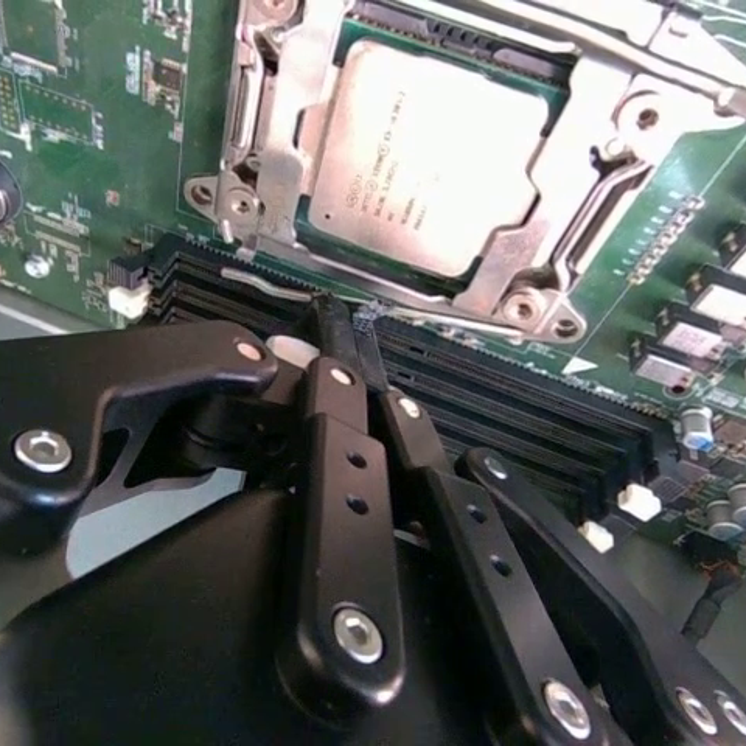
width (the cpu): 4.3cm
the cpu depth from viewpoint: 12.1cm
